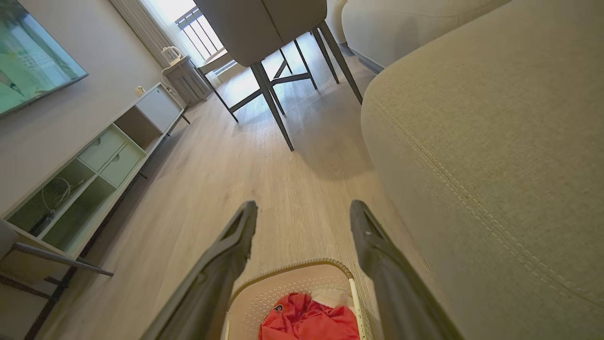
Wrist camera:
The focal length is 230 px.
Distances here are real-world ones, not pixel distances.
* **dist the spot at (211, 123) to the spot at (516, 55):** 226 cm
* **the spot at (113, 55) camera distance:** 243 cm
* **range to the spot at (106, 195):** 155 cm
